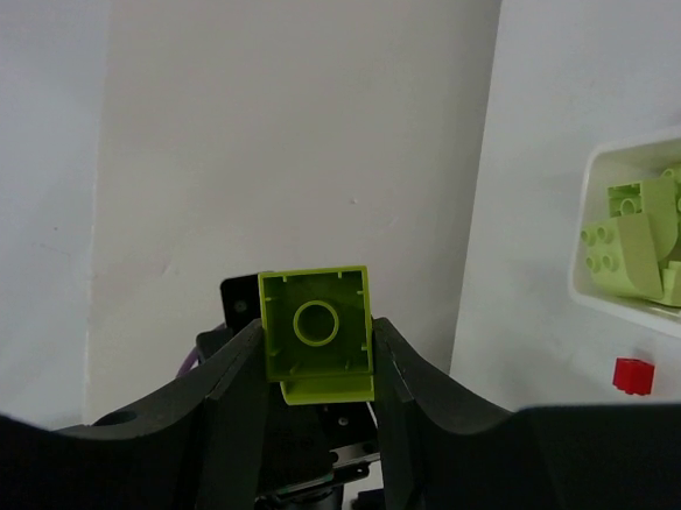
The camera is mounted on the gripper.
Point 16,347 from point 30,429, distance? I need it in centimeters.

Best guess: 81.6 centimeters.

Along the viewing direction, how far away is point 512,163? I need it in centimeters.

Around 53.6 centimeters.

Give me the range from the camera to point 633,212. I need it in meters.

About 0.262 meters from the camera.

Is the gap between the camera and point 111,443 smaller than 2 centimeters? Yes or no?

No

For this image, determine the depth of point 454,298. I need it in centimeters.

About 73.5 centimeters.

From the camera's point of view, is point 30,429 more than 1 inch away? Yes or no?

Yes

